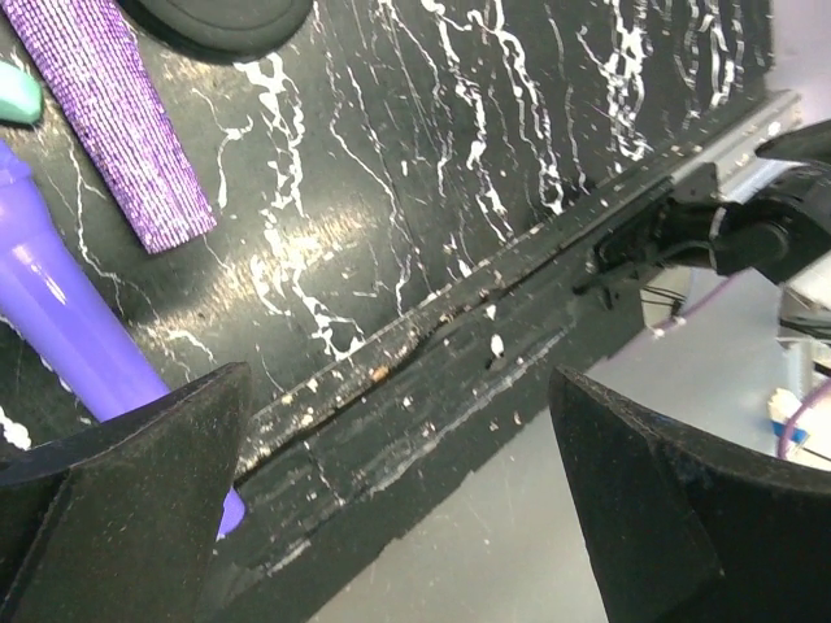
gripper advance to level with the glittery purple microphone at (79, 42) (millimetres): 128
gripper advance to level with the plain purple microphone at (49, 301) (millimetres): 56
the plain purple microphone at (49, 301) left-right relation to gripper: left
end effector lateral offset to the glittery purple microphone at (79, 42) (millimetres; positive means left): 127
